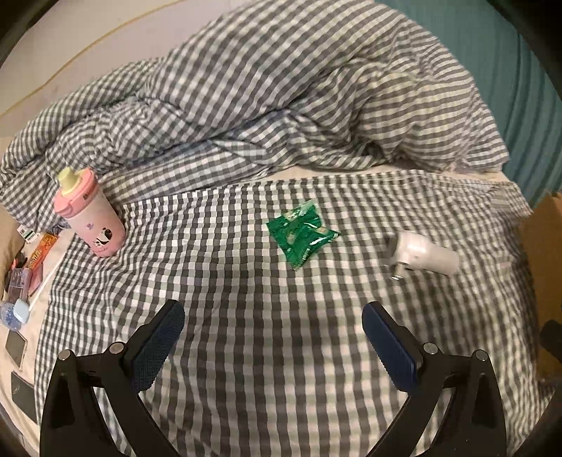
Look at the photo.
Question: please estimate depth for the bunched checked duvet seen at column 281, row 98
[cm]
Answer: 27.3

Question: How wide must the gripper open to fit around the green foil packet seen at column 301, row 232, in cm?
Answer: 6.3

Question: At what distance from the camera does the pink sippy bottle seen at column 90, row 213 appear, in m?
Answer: 0.233

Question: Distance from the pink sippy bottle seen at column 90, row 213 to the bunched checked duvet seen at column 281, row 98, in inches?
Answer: 13.1

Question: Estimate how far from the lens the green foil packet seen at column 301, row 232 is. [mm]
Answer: 260

